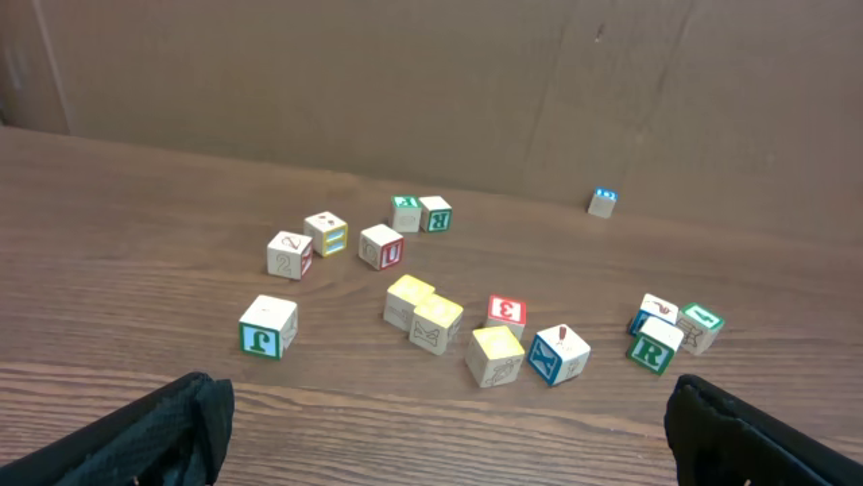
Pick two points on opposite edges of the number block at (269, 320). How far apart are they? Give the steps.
Actual size: about 4.1 cm
Opposite edges: (262, 355), (274, 297)
Size in the image = sqrt((274 - 262)^2 + (355 - 297)^2) = 59 px
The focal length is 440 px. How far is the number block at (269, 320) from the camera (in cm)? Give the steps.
Distance = focal length * actual size / size in the image = 440 * 4.1 / 59 = 30.6 cm
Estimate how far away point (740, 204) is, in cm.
64.7
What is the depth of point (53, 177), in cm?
48.1
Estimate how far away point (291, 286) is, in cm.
38.2
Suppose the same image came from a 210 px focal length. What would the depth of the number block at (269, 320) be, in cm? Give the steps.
Distance = focal length * actual size / size in the image = 210 * 4.1 / 59 = 14.6 cm
